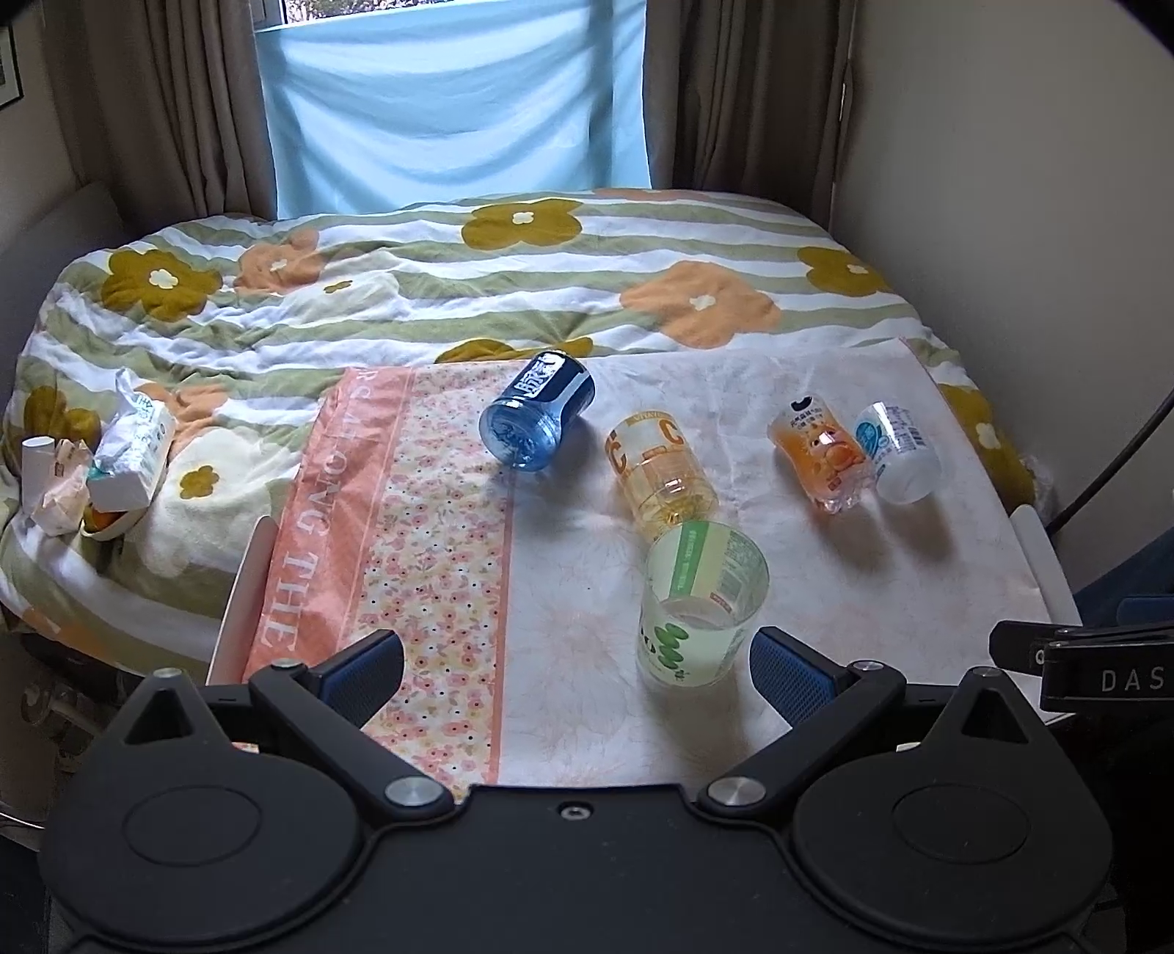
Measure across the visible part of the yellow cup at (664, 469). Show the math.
Physical size: about 5.5 cm
Edges: (623, 490), (693, 455)
Size in pixels = sqrt((693 - 623)^2 + (490 - 455)^2) = 78 px
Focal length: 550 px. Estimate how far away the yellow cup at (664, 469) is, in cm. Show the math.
Depth = focal length * physical size / size in pixels = 550 * 5.5 / 78 = 38.8 cm
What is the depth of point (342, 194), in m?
1.356
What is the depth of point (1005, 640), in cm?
15.5
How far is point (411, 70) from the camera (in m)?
1.100
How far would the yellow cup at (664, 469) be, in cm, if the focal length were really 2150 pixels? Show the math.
Depth = focal length * physical size / size in pixels = 2150 * 5.5 / 78 = 151.6 cm
